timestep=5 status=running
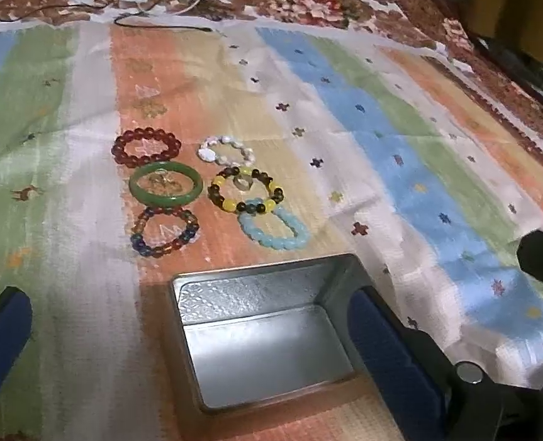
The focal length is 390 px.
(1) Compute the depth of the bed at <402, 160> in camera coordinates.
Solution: 53 centimeters
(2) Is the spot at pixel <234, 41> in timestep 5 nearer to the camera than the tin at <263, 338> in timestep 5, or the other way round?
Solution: the tin at <263, 338> in timestep 5
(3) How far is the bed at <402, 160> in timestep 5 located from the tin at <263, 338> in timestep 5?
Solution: 36 centimeters
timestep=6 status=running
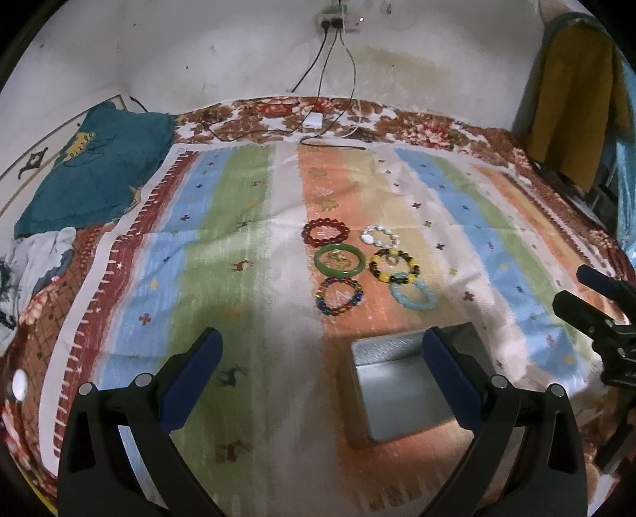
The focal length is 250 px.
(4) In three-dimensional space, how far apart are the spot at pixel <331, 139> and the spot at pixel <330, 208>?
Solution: 40 centimeters
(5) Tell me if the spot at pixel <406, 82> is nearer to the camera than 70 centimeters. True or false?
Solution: false
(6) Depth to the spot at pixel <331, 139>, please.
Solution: 71 centimeters
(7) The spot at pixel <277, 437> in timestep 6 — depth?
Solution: 19 centimeters
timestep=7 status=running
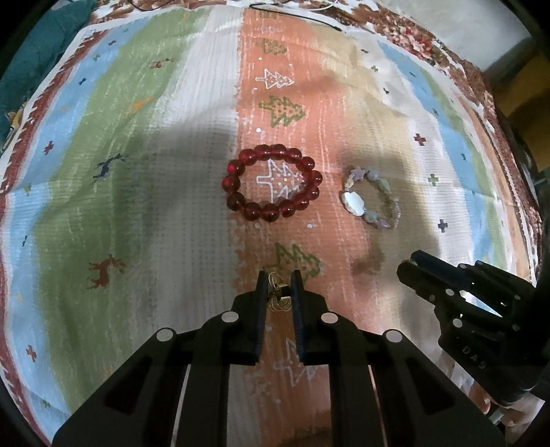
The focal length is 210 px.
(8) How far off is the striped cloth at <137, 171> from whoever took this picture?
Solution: 13 centimeters
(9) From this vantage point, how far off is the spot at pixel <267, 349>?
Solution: 13 centimeters
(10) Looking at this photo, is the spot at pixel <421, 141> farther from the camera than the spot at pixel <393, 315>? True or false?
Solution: true
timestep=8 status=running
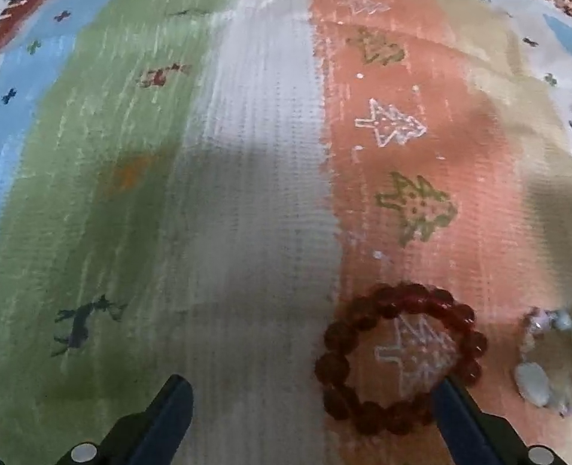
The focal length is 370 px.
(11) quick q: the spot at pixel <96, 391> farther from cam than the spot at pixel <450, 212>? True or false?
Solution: false
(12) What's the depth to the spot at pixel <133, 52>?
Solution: 23 centimeters
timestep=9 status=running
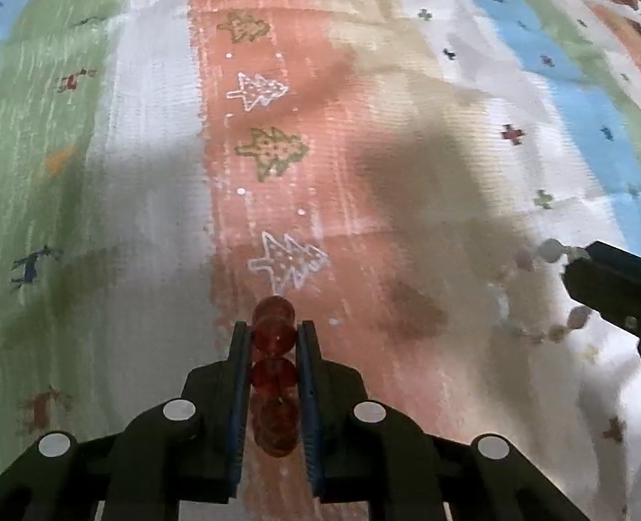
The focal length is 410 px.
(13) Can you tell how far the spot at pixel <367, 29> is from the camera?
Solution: 32 centimeters
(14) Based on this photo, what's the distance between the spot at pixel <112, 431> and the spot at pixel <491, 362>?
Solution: 21 centimeters
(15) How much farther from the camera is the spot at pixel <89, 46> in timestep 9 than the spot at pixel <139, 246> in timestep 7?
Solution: 14 centimeters
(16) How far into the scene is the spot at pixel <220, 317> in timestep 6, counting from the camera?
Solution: 28 centimeters
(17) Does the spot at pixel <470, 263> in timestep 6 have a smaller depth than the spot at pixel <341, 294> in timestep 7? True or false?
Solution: false
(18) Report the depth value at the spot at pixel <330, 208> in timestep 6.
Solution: 44 centimeters
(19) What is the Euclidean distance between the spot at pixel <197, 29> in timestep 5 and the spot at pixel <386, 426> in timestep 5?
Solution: 73 centimeters
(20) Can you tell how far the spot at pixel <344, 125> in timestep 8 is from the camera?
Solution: 20 centimeters
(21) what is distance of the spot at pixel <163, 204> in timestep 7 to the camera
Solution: 13 centimeters
